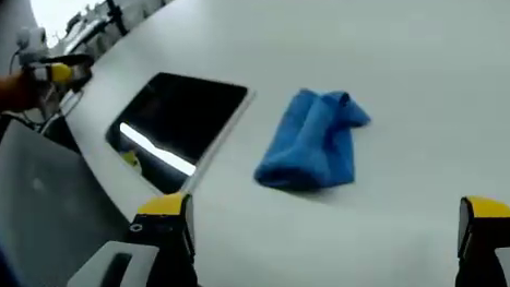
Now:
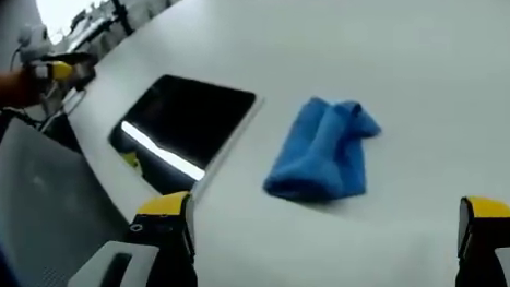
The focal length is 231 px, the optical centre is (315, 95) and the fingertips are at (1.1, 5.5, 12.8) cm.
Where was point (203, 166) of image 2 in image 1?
[194, 161]
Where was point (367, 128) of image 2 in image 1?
[355, 117]
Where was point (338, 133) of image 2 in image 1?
[326, 122]
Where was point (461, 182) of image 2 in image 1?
[452, 174]
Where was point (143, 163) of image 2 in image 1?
[142, 161]
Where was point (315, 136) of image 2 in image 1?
[303, 125]
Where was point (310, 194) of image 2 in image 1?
[300, 183]
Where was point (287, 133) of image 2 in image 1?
[278, 124]
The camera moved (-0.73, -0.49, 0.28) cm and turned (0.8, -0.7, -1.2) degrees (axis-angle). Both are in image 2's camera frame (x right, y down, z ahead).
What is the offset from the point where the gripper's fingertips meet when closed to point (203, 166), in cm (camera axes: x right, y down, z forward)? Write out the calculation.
In image 1: (194, 161)
Lens distortion: too large to triangulate
Depth ≈ 19.9 cm
Right of the camera ≈ -11.0 cm
Down from the camera ≈ 6.9 cm
From the fingertips = (right, down, depth) − fingertips = (-11.0, 6.9, 19.9) − (1.1, 5.5, 12.8) = (-12.1, 1.4, 7.1) cm
Between the fingers? no
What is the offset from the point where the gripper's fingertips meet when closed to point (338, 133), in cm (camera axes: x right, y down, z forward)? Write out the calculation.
In image 1: (326, 122)
Lens distortion: small
Corrected for the turn = (326, 122) rotated by (-0.8, 0.7, 1.2) degrees = (328, 126)
Parallax in x = 328 − 338 = -10 px
Pixels from centre = 328 − 315 = 13 px
Depth = (focal length × move right − pixels from centre × move ahead) ÷ parallax = (231 × (-0.73) − 13 × 0.28) ÷ (-10) = (-168.63 − 3.64) ÷ (-10) = -172.27 ÷ (-10) = 17.2 cm
Right of the camera = (x − centre x) × depth ÷ focal length = (338 − 315) × 17.2 ÷ 231 = 1.7 cm
Down from the camera = (y − centre y) × depth ÷ focal length = (133 − 95) × 17.2 ÷ 231 = 2.8 cm
From the fingertips = (right, down, depth) − fingertips = (1.7, 2.8, 17.2) − (1.1, 5.5, 12.8) = (0.6, -2.7, 4.4) cm
Between the fingers? no
